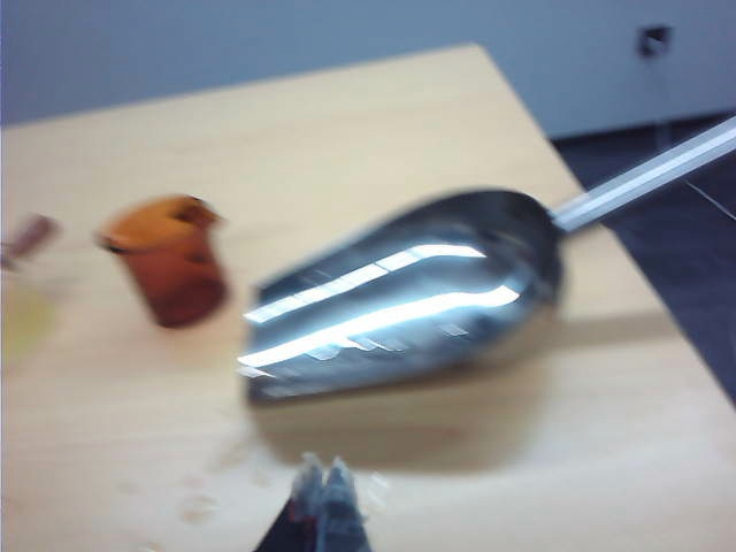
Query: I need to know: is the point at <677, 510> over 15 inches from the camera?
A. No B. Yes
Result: A
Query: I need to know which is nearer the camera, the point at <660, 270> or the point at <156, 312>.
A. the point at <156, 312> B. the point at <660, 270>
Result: A
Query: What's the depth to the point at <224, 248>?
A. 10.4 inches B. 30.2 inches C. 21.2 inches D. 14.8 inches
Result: D
